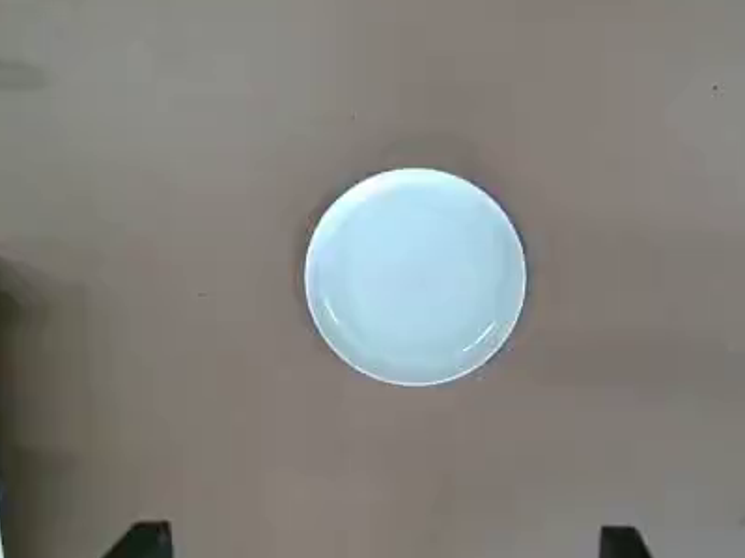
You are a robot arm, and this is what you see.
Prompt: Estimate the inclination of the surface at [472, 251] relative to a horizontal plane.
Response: Approx. 2 degrees

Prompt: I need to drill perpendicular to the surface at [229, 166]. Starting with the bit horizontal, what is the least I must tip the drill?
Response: Approx. 90 degrees

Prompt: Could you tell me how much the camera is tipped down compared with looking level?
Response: Approx. 79 degrees

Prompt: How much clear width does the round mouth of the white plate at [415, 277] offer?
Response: Approx. 17 cm

